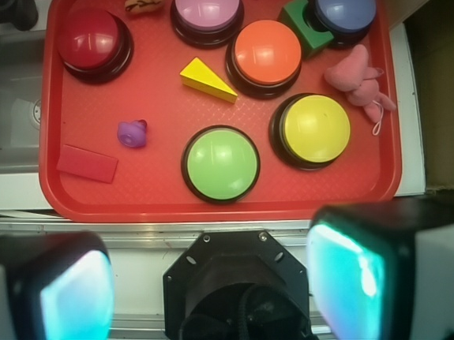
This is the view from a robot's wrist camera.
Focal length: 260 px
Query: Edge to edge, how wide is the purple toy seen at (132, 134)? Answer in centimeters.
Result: 2.9
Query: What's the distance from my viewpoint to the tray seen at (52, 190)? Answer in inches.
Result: 10.9
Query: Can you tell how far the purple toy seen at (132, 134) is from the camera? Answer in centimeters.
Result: 27.0
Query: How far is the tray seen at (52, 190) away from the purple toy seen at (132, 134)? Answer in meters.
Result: 0.110
